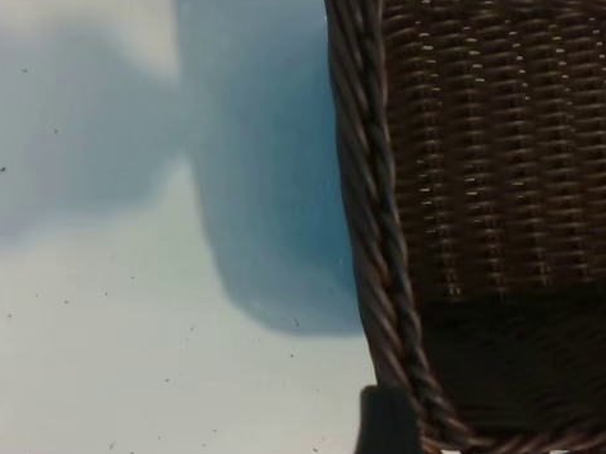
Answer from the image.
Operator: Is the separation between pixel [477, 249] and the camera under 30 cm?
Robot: yes
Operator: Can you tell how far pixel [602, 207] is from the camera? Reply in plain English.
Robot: Looking through the camera, pixel [602, 207] is about 16.0 cm away.
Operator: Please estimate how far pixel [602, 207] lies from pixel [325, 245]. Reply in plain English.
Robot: The distance separating pixel [602, 207] and pixel [325, 245] is roughly 6.7 cm.
